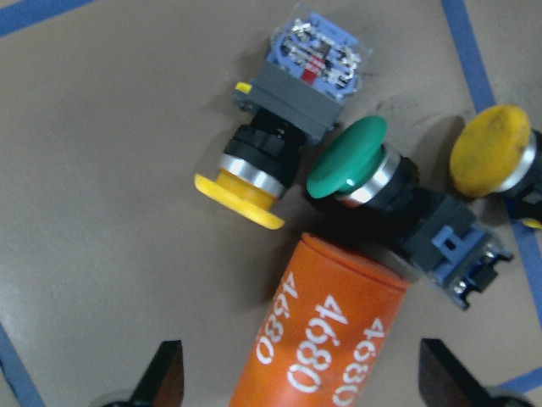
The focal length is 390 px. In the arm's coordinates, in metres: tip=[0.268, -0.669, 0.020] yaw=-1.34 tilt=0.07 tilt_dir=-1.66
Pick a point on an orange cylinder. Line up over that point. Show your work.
Orange cylinder: pixel (332, 314)
Going straight down, the gripper lands at: (303, 346)
Error right in the picture ≈ 0.007 m
Error up in the picture ≈ 0.022 m
Picture right, in the arm's axes = (cos(yaw), sin(yaw)) = (cos(-1.34), sin(-1.34)) = (0.229, -0.973)
Picture up, in the arm's axes = (-sin(yaw), cos(yaw)) = (0.973, 0.229)
Move = error right · picture right + error up · picture up = 0.007 · (0.229, -0.973) + 0.022 · (0.973, 0.229) = (0.023, -0.002) m
Goal = tip + move = (0.268, -0.669) + (0.023, -0.002) = (0.291, -0.671) m
Distance to move = √(0.023² + (-0.002)²) = 0.023 m
Already lined up (within 0.02 m)? 0.023 ≥ 0.02, so no
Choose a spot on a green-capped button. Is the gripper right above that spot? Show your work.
Green-capped button: pixel (351, 160)
Going straight down, the gripper lands at: (303, 346)
Error right in the picture ≈ 0.013 m
Error up in the picture ≈ 0.075 m
Picture right, in the arm's axes = (cos(yaw), sin(yaw)) = (cos(-1.34), sin(-1.34)) = (0.229, -0.973)
Picture up, in the arm's axes = (-sin(yaw), cos(yaw)) = (0.973, 0.229)
Move = error right · picture right + error up · picture up = 0.013 · (0.229, -0.973) + 0.075 · (0.973, 0.229) = (0.076, 0.005) m
Goal = tip + move = (0.268, -0.669) + (0.076, 0.005) = (0.344, -0.664) m
Distance to move = √(0.076² + 0.005²) = 0.076 m
Lined up (within 0.02 m)? 0.076 ≥ 0.02, so no
